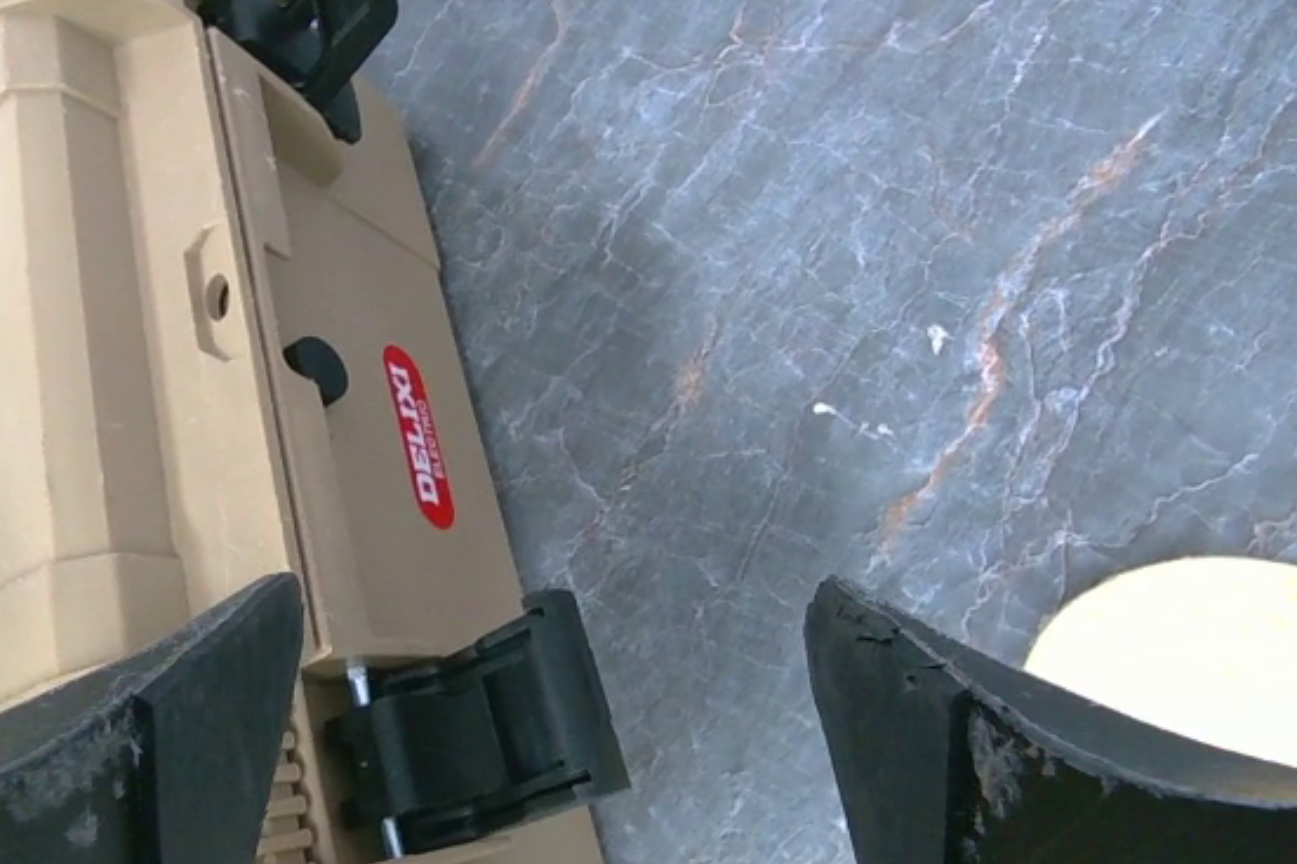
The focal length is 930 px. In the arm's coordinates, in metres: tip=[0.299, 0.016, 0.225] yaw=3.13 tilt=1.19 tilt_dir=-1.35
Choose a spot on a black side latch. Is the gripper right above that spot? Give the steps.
Black side latch: pixel (469, 745)
Going straight down, the gripper lands at: (849, 660)
Gap right in the image ≈ -0.064 m
Gap up in the image ≈ -0.026 m
Image right, in the arm's axes = (cos(yaw), sin(yaw)) = (cos(3.13), sin(3.13)) = (-1.000, 0.012)
Image up, in the arm's axes = (-sin(yaw), cos(yaw)) = (-0.012, -1.000)
Move = gap right · image right + gap up · image up = -0.064 · (-1.000, 0.012) + (-0.026) · (-0.012, -1.000) = (0.064, 0.025) m
Target = tip + move = (0.299, 0.016) + (0.064, 0.025) = (0.363, 0.041) m
Distance to move = √(0.064² + 0.025²) = 0.069 m
Lined up (within 0.02 m)? 0.069 ≥ 0.02, so no
